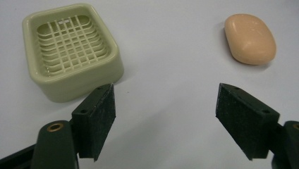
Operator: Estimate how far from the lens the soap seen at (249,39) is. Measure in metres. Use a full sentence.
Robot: Seen from the camera, the soap seen at (249,39) lies at a depth of 0.185 metres.
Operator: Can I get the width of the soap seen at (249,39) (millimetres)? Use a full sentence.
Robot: Edge to edge, the soap seen at (249,39) spans 56 millimetres.
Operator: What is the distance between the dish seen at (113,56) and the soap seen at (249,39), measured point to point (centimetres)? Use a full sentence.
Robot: Measured point to point, the dish seen at (113,56) and the soap seen at (249,39) are 16.4 centimetres apart.
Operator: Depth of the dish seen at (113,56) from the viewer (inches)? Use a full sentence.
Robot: The dish seen at (113,56) is at a depth of 6.0 inches.
